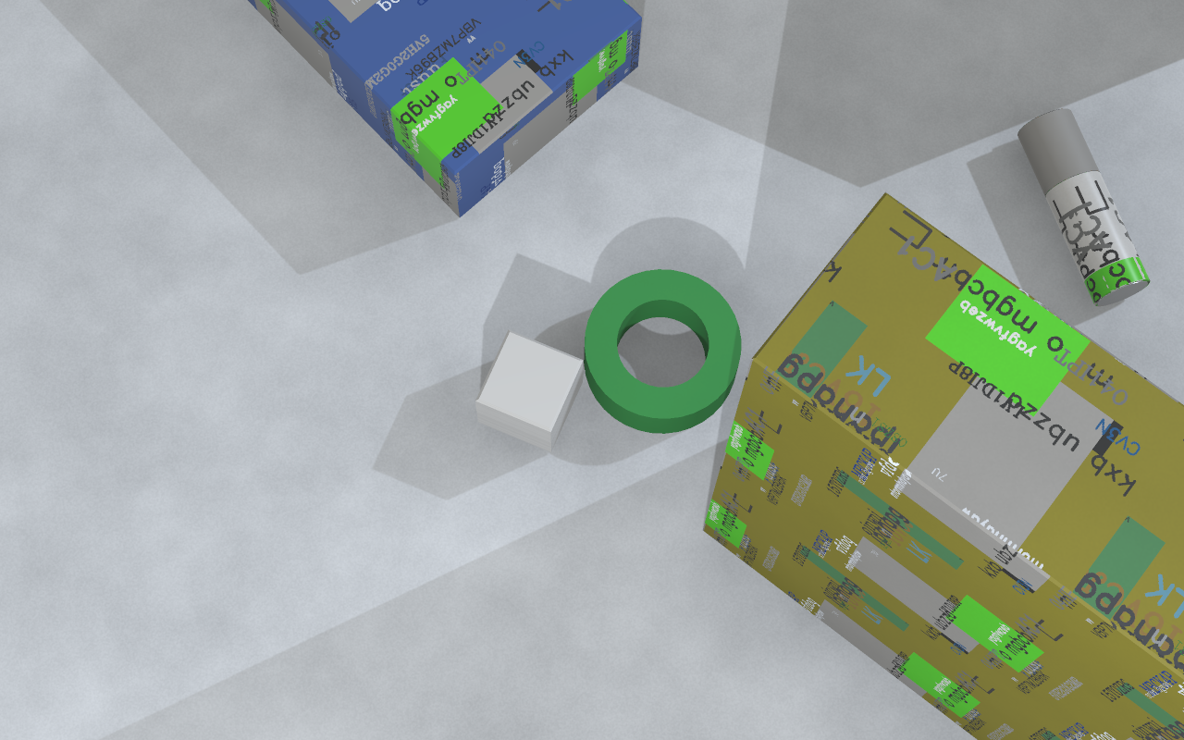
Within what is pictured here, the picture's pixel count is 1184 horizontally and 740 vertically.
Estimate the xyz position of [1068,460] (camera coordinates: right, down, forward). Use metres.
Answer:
(0.121, 0.023, 0.540)

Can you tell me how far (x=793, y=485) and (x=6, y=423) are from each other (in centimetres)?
29.3

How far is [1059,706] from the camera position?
616 millimetres

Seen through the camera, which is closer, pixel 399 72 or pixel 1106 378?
pixel 1106 378

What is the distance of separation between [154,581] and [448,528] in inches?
4.02

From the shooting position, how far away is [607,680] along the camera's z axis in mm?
719

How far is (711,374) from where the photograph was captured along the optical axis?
0.732 m

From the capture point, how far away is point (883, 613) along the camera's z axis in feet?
2.176

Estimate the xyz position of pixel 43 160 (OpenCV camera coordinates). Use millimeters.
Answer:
(-200, -76, 773)

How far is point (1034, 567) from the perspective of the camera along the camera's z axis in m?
0.532

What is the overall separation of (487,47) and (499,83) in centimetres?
1.4

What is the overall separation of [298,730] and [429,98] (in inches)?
8.70

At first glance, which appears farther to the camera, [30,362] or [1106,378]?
[30,362]

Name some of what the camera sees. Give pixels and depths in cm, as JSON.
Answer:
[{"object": "cube", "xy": [529, 390], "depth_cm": 72.0}]

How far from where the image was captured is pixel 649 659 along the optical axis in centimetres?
72.1

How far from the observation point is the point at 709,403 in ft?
2.391

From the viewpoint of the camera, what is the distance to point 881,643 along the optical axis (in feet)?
2.279

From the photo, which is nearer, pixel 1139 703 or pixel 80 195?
pixel 1139 703
